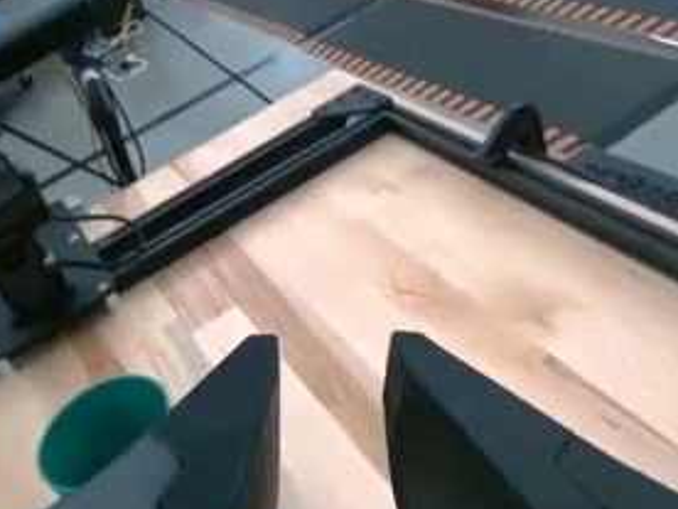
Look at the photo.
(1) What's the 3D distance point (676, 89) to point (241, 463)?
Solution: About 276.2 cm
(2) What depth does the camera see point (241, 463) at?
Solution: About 7.0 cm
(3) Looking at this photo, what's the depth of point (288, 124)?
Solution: About 89.6 cm
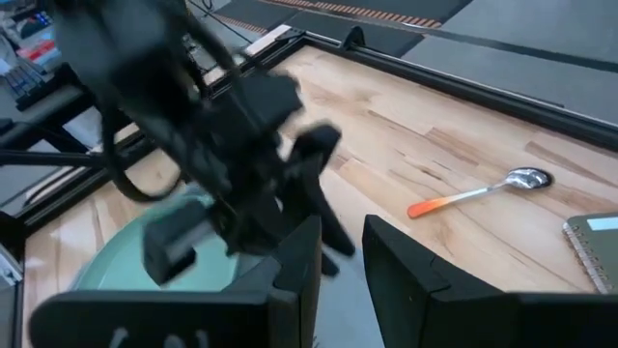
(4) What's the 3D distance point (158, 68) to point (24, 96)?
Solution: About 122.3 cm
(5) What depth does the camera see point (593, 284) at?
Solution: About 28.9 cm
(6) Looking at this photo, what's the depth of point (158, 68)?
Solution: About 18.6 cm
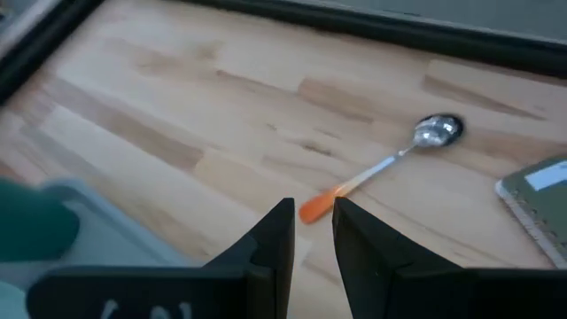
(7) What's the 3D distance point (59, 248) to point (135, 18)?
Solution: About 38.9 cm
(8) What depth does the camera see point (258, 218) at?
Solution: About 26.7 cm
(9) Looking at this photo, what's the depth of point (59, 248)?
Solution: About 29.8 cm
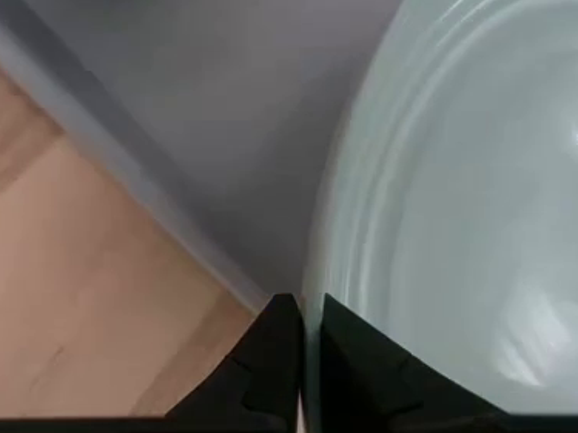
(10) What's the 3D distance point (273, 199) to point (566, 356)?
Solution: About 12.6 cm
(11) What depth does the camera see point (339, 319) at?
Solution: About 9.1 cm
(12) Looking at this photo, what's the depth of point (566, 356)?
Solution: About 16.0 cm
